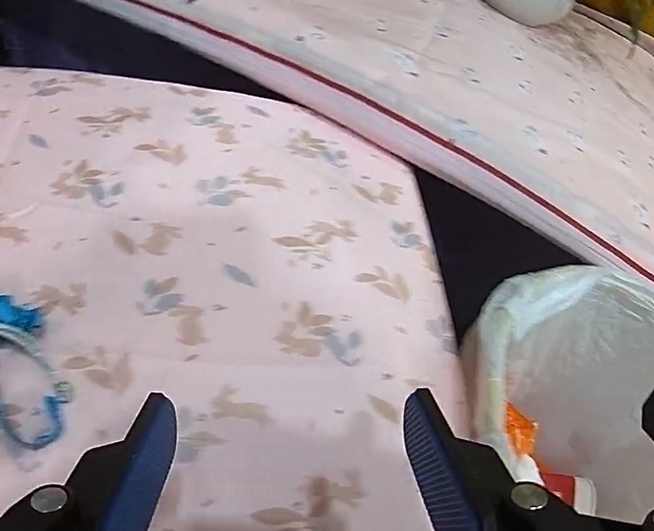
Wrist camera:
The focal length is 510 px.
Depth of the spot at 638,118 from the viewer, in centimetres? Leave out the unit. 57.3
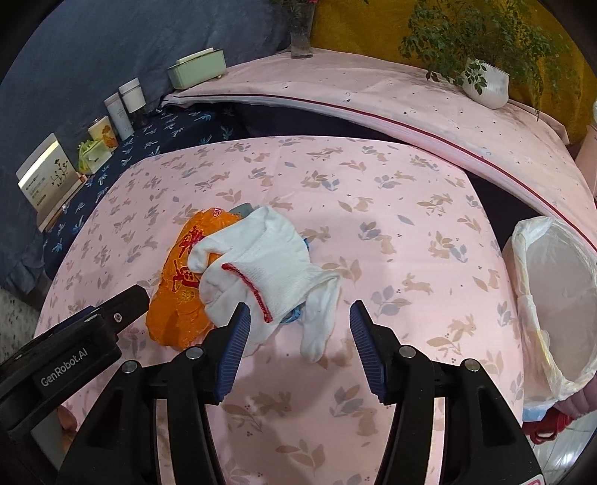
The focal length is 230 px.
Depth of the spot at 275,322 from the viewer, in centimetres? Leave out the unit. 16.2
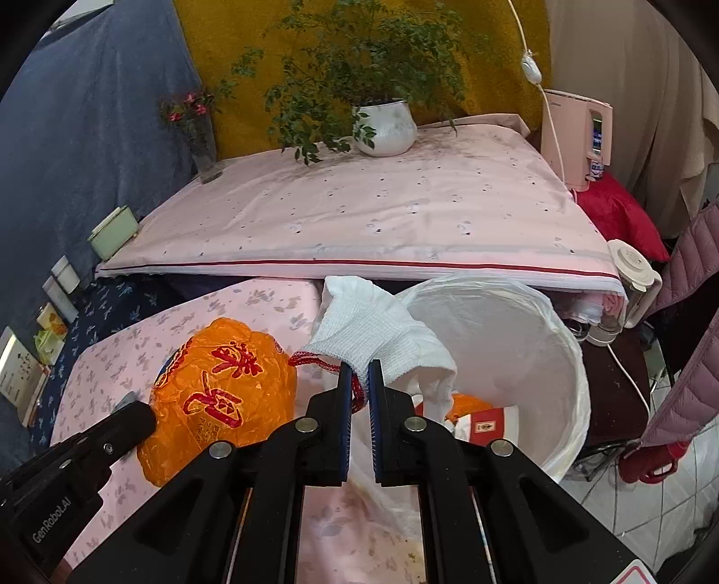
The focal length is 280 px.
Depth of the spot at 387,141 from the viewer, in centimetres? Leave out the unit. 57.7
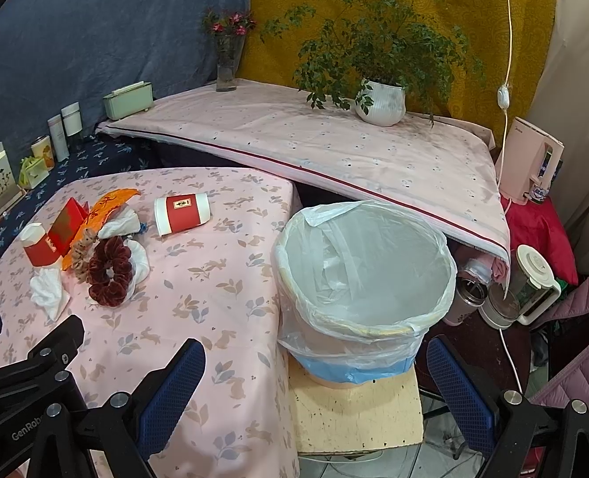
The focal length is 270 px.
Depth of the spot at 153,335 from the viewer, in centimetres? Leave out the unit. 27.1
